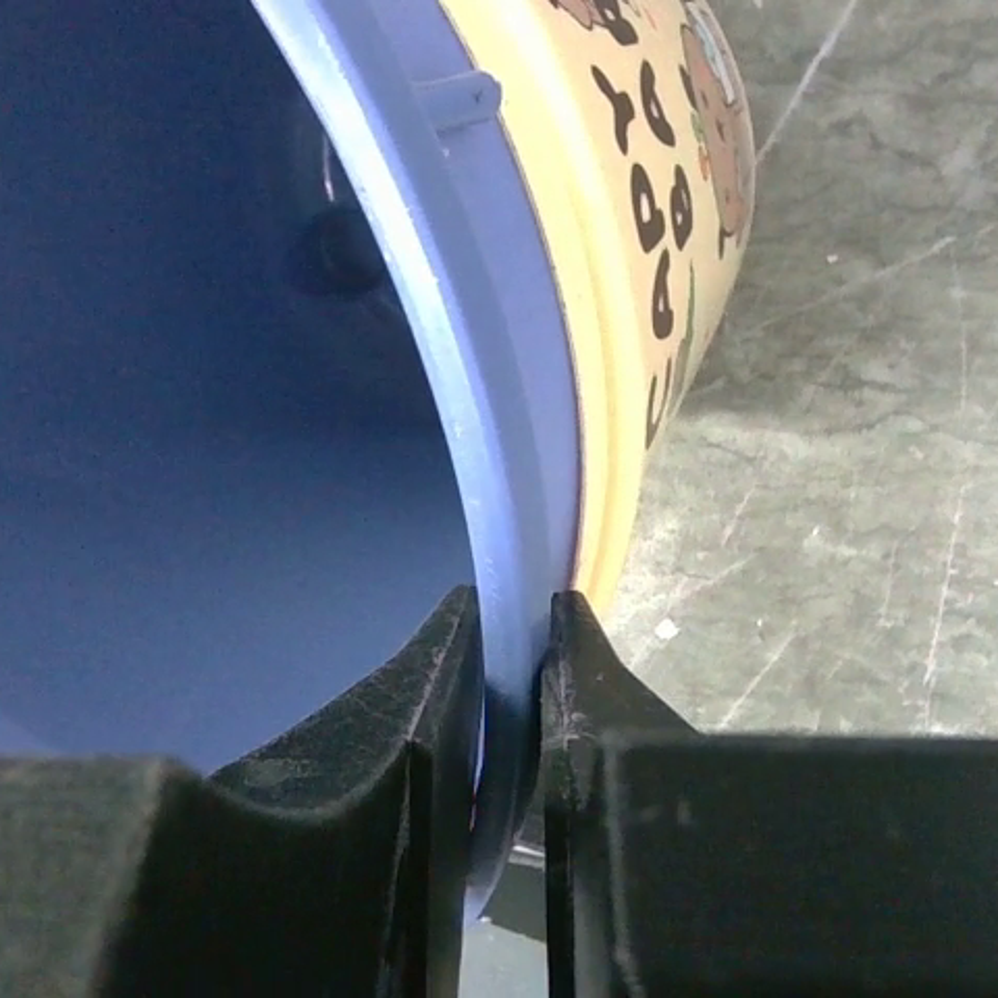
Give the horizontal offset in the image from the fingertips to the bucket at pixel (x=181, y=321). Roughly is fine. Close to 0.10 m to the left.
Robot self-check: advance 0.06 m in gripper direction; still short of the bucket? Yes.
